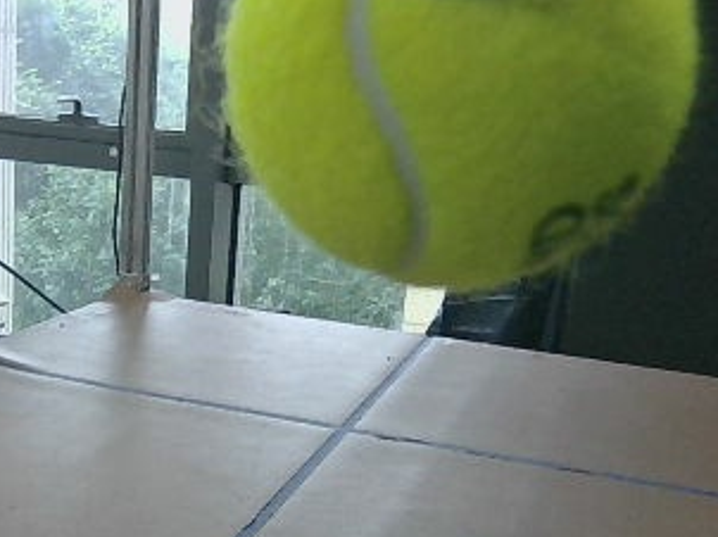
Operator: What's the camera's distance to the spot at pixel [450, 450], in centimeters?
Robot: 92.5
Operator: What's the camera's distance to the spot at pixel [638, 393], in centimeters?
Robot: 115.6
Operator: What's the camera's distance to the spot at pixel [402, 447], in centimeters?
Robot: 91.1
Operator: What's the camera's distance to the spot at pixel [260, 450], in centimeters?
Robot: 87.5
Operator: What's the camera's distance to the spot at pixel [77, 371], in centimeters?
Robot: 103.7
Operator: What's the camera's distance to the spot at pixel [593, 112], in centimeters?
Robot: 17.6
